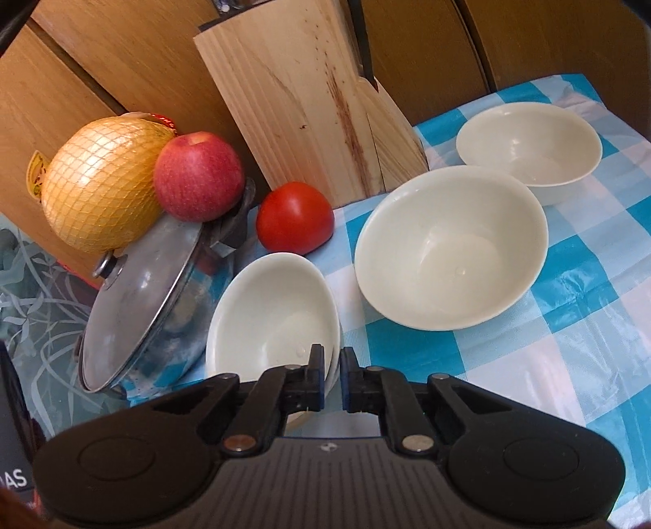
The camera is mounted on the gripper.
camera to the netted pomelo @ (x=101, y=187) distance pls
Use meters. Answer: 0.20 meters.
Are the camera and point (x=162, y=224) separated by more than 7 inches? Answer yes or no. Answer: Yes.
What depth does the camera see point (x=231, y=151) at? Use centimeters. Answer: 23 centimeters.
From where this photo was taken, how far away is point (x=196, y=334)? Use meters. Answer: 0.25 meters.
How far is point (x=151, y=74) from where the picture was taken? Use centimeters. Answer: 22 centimeters.
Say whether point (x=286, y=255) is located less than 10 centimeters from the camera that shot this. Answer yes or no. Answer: No.
